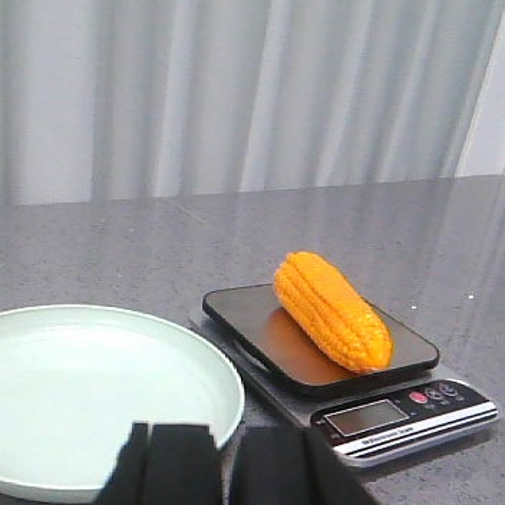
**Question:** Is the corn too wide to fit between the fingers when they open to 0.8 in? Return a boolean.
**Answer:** True

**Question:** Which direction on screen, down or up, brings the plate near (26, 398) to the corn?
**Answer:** Up

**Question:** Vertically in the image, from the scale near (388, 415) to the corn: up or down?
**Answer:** Up

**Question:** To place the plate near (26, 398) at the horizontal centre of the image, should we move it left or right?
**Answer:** Right

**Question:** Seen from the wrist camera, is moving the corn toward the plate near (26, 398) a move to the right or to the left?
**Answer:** Left

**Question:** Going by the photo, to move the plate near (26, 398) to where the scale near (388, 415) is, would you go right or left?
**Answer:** Right

